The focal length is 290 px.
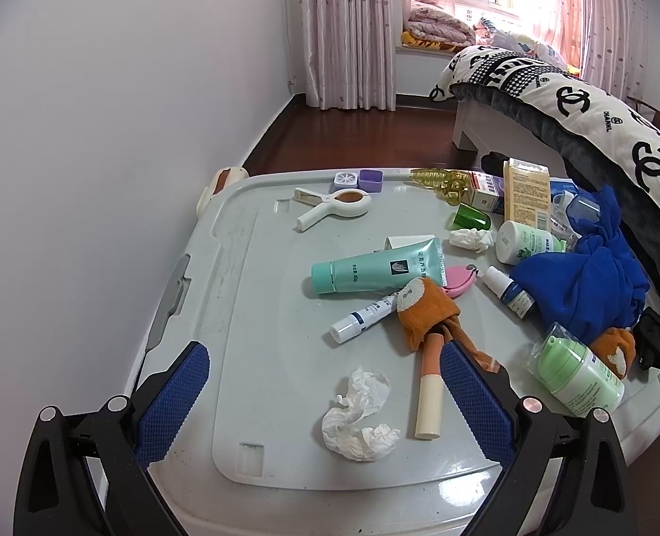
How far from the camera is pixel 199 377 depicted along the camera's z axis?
0.315ft

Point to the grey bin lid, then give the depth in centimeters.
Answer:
(249, 317), 24.8 centimeters

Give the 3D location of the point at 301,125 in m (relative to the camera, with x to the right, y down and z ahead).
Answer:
(-0.171, -0.857, 1.577)

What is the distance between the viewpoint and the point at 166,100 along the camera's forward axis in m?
0.511

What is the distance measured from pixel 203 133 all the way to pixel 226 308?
0.678 metres

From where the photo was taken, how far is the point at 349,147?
1.332 meters

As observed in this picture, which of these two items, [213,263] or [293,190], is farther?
[293,190]

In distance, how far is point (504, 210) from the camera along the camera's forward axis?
1.009 feet

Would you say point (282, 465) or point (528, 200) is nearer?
point (282, 465)

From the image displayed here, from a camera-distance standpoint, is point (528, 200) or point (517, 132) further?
point (517, 132)

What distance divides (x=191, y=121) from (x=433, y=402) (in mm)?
804

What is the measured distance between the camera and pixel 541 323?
0.733 ft

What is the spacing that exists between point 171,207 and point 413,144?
3.933 ft

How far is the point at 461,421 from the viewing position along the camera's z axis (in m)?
0.175

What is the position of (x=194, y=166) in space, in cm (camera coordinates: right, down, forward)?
(-37.0, -27.8, 69.3)

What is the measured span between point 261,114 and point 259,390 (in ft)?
4.203

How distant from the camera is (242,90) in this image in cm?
92.0

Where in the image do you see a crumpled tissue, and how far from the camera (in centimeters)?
(359, 416), 18.6 centimeters

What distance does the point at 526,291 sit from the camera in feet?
0.746
